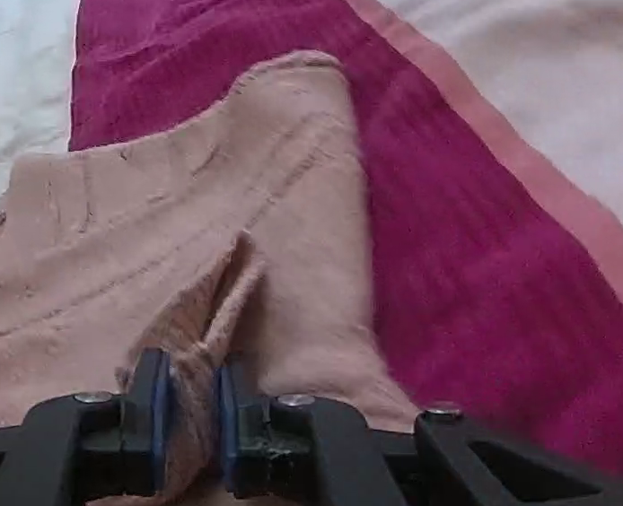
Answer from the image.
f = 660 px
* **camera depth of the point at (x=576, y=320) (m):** 0.149
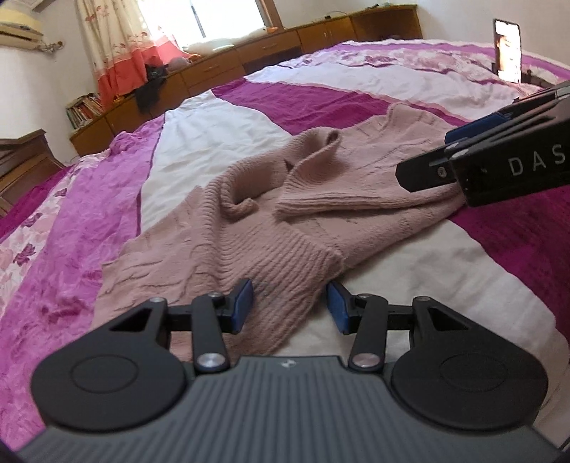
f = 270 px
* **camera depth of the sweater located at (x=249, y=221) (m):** 0.223
